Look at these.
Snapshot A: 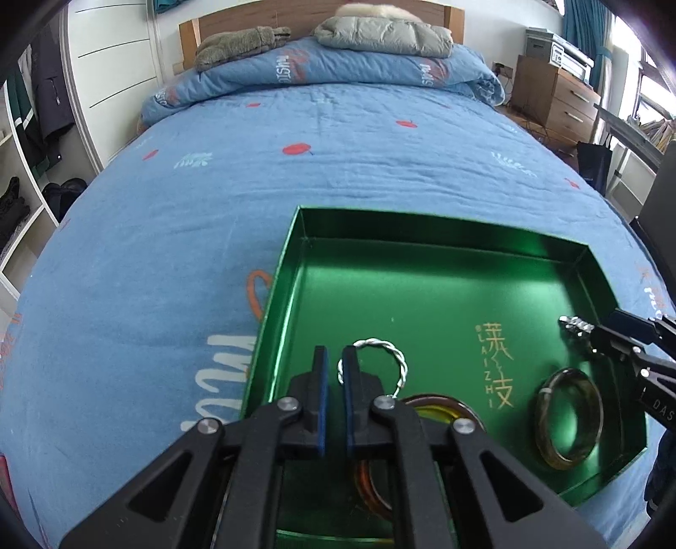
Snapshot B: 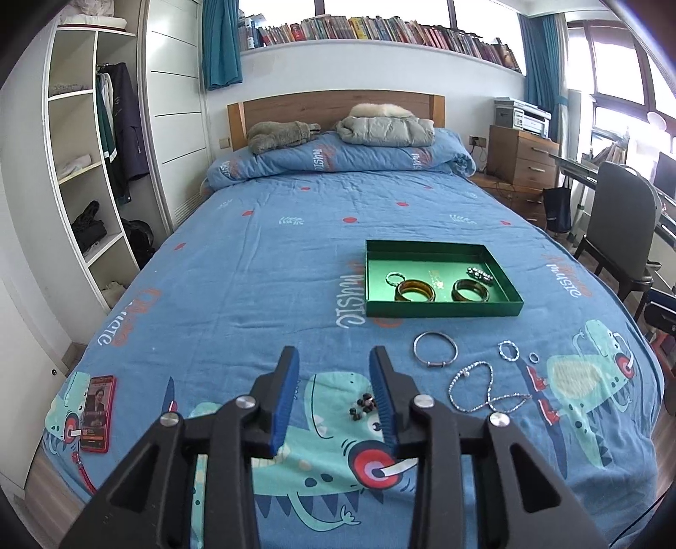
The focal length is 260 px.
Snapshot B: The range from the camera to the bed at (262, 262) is 0.604 meters.
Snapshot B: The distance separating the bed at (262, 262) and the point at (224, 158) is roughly 1.103 meters.
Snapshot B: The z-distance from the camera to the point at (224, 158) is 1.313 meters.
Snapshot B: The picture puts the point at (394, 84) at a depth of 1.424 meters.
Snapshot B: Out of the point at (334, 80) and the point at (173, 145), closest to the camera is the point at (173, 145).
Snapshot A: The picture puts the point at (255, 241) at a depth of 0.220 meters.
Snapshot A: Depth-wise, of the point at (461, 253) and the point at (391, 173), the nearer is the point at (461, 253).
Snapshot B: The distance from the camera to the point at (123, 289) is 1.082 meters.
